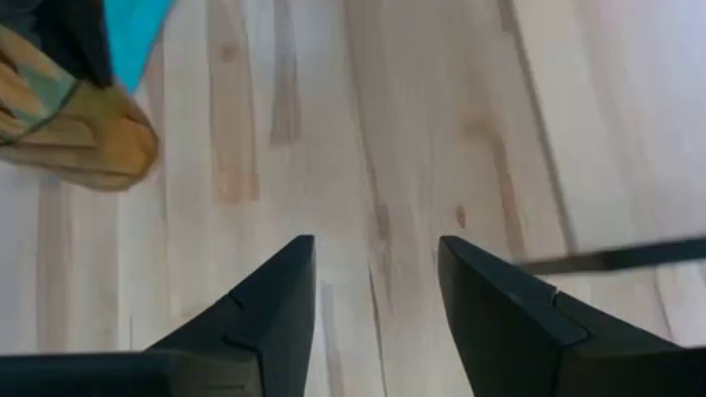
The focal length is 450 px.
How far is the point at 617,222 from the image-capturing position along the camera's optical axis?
23.7 centimetres

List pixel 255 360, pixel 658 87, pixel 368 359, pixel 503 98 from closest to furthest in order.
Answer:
pixel 255 360
pixel 658 87
pixel 368 359
pixel 503 98

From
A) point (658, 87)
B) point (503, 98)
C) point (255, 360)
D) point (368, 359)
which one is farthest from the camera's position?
point (503, 98)

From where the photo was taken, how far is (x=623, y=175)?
240 mm

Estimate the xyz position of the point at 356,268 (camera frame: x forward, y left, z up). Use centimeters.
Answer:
(38.6, -0.3, -5.9)

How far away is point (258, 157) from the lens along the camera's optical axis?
0.41 metres

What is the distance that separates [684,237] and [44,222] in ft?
1.60

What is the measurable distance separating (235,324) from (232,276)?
34.2 centimetres

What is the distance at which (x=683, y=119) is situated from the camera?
0.24m

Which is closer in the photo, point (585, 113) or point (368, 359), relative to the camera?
point (585, 113)

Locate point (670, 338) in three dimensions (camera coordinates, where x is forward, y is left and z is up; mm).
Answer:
(362, -252, -111)

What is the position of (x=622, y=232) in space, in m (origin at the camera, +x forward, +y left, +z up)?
(0.236, -0.140, -0.017)

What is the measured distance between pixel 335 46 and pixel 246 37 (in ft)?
0.29

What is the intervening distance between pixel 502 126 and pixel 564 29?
14.8 cm

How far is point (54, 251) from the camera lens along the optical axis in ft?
1.32

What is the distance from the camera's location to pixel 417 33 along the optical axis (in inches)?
16.58

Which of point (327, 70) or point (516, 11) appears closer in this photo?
point (516, 11)

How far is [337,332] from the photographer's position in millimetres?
378

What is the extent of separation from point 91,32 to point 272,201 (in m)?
0.21

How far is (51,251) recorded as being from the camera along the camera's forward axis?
40.3cm

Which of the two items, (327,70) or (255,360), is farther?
(327,70)

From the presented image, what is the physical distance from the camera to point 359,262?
387mm
